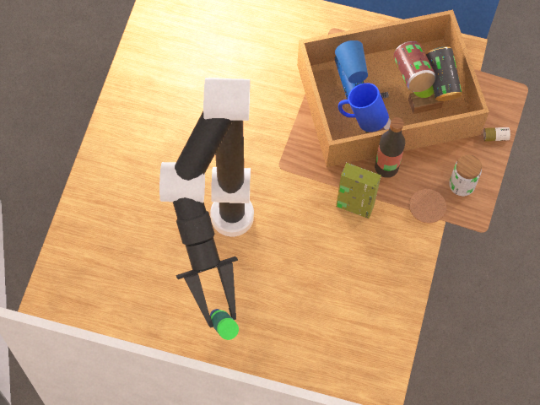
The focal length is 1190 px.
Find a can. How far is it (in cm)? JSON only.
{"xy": [445, 73], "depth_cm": 289.1}
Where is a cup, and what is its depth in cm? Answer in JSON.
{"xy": [353, 61], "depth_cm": 289.4}
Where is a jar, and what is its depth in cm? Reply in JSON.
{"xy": [465, 175], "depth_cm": 281.7}
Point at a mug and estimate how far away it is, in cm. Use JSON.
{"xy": [366, 107], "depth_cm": 285.2}
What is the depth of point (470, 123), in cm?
291.0
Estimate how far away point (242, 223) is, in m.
2.84
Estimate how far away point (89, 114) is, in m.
3.92
